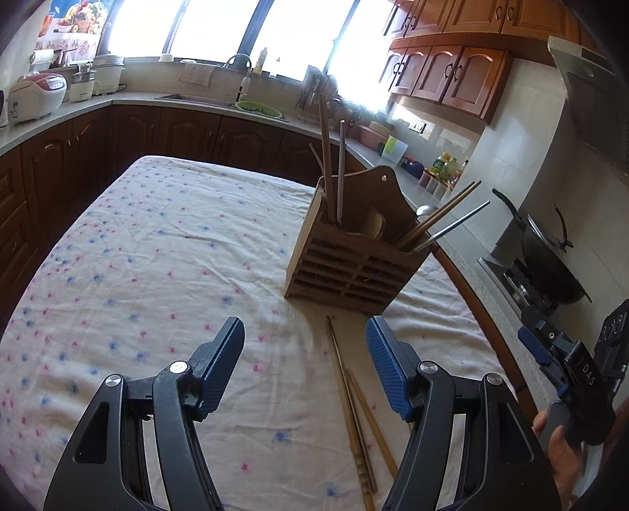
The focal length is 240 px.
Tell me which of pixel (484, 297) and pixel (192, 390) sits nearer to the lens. pixel (192, 390)
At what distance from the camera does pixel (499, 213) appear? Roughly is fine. 67 cm
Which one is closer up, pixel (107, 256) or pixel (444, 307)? pixel (107, 256)
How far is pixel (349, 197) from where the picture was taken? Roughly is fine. 28 cm
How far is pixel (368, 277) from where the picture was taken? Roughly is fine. 29 cm
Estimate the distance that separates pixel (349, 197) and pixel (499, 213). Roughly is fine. 78 cm
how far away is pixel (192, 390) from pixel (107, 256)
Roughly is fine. 28 cm
